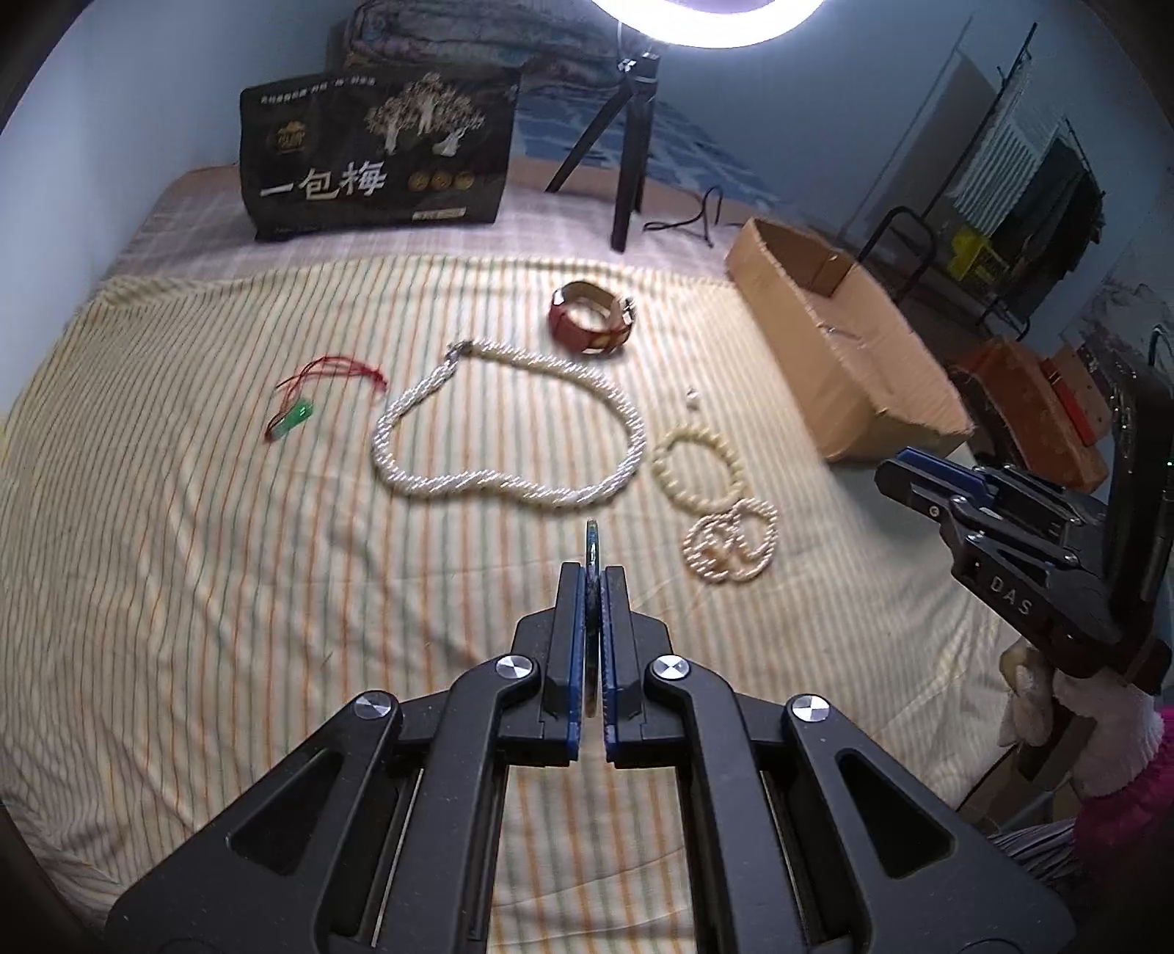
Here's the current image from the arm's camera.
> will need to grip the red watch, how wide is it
2.2 inches.
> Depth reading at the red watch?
12.2 inches.
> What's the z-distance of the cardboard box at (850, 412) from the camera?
10.6 inches.
